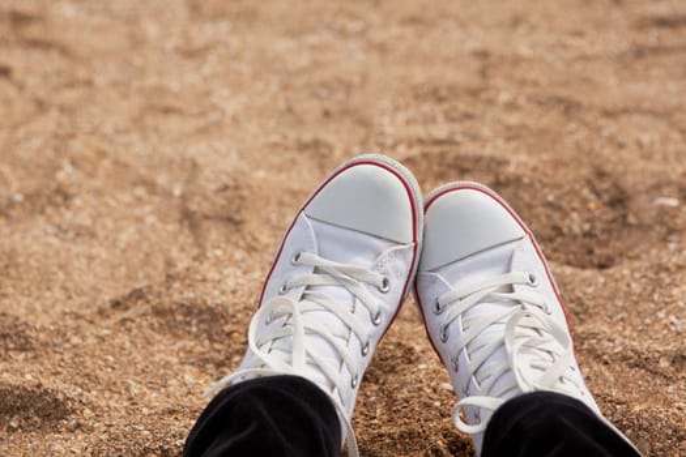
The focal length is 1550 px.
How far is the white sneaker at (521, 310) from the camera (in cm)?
102.5
